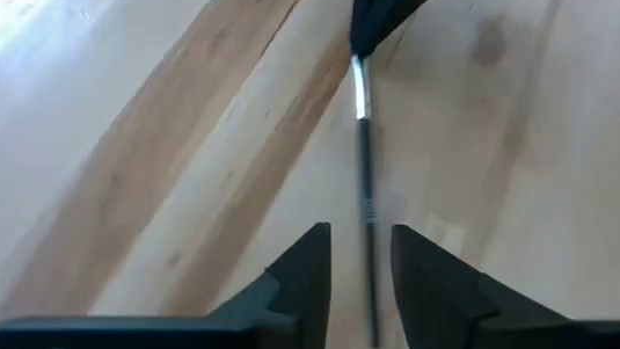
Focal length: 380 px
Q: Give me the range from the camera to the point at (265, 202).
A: about 6.9 inches
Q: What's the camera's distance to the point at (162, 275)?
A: about 6.4 inches
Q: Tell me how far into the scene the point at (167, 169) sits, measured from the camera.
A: about 7.1 inches
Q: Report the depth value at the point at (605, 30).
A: about 8.6 inches
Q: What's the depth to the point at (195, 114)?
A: about 7.5 inches
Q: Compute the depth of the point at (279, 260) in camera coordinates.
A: about 3.1 inches
